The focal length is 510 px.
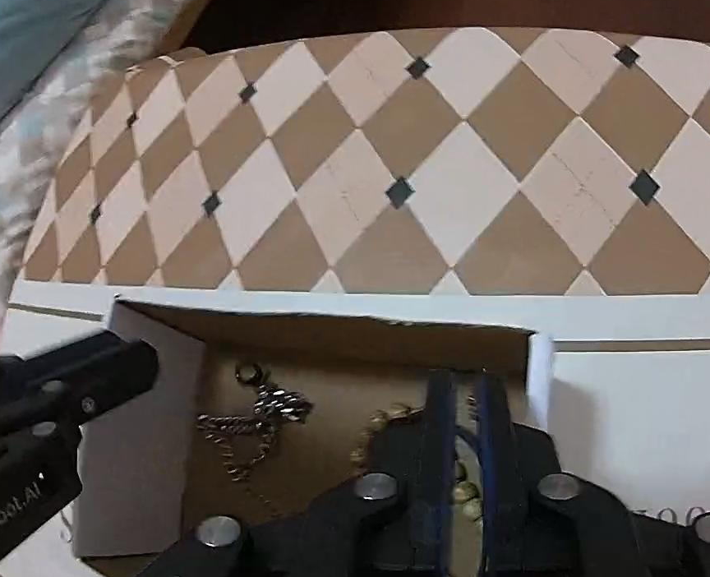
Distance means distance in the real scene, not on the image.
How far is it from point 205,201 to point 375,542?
265mm

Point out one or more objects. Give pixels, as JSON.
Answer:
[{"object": "chain", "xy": [260, 422]}]

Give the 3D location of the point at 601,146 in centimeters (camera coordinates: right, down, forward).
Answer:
(11.8, -6.9, 21.7)

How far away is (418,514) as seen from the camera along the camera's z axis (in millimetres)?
77

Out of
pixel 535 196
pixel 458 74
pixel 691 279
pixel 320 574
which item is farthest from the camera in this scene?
pixel 458 74

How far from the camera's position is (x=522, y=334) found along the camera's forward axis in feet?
0.462

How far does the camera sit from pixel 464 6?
0.890 m

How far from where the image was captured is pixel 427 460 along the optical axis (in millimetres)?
90

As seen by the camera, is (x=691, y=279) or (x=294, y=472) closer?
(x=691, y=279)

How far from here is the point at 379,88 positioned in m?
0.280

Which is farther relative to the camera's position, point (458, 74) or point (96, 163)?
point (96, 163)

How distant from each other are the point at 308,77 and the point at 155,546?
0.285 metres

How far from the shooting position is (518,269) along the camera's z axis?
21.6 cm

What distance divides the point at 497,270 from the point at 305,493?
0.134 m

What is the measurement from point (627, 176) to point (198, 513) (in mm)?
271

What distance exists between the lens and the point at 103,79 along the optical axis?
459 mm

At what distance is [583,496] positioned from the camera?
0.240 feet

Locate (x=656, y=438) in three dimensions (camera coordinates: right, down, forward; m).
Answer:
(0.117, 0.063, 0.171)
